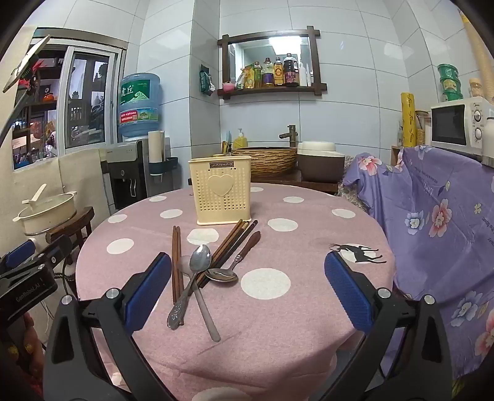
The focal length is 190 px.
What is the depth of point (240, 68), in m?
1.186
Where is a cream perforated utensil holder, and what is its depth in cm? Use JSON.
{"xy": [220, 180], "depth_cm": 41.7}
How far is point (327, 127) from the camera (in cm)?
114.2
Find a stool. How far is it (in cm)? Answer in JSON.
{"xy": [85, 217], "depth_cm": 46.7}
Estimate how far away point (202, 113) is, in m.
1.104
